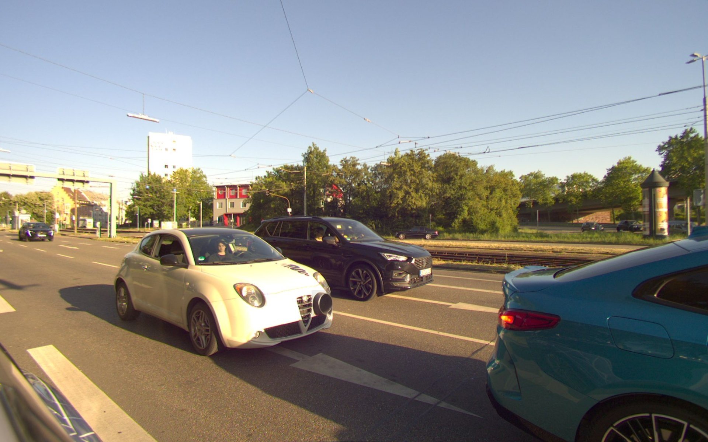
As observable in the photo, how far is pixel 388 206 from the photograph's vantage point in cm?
4909

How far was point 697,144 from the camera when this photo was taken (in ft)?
186

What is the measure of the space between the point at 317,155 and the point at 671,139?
5744 cm

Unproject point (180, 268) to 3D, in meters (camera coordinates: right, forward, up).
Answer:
(-2.09, 4.57, -0.59)

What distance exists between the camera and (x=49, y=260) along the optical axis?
1639 centimetres

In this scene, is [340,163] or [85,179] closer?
[85,179]

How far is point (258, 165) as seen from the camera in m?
26.4

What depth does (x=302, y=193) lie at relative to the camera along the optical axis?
211 feet

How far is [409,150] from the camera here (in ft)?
159

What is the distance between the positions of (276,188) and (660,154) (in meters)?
63.5

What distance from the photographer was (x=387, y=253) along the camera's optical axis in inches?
281

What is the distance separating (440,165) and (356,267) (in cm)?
4430

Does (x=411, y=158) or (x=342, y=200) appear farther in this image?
(x=342, y=200)

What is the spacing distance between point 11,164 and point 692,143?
8848cm

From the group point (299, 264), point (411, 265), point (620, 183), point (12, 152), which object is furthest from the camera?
point (620, 183)

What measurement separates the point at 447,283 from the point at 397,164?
38585mm

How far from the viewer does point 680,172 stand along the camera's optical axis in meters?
58.1

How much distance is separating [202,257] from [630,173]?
88119mm

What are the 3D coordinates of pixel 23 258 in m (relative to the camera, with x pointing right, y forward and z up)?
(-15.35, 17.37, -1.79)

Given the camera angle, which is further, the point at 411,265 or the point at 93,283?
the point at 93,283

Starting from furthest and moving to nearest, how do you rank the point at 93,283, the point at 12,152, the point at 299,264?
the point at 12,152
the point at 93,283
the point at 299,264

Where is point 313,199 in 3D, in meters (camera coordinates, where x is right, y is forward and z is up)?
(-5.97, 62.76, 3.38)

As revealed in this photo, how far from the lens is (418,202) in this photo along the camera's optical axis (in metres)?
45.8
